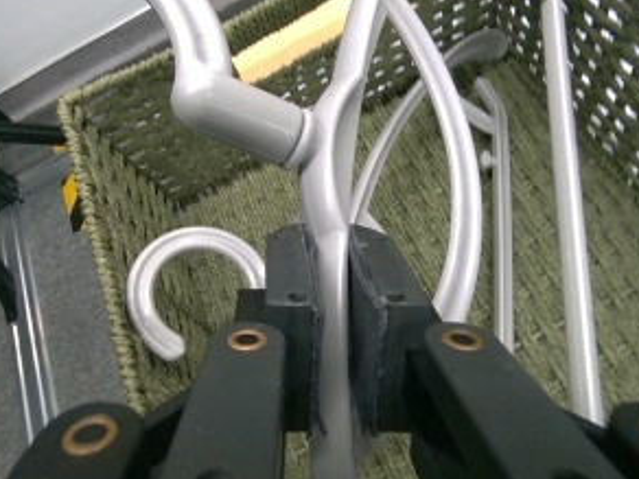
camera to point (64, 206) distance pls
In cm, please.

115.0 centimeters

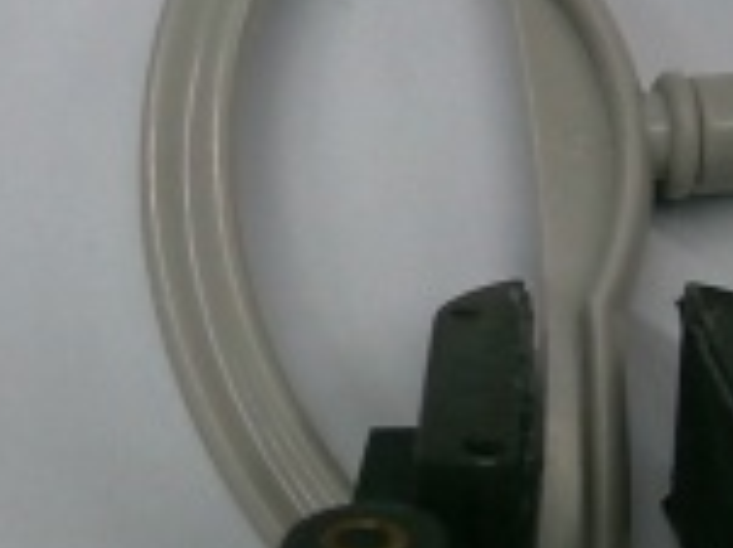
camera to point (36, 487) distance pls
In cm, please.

11.4 centimeters

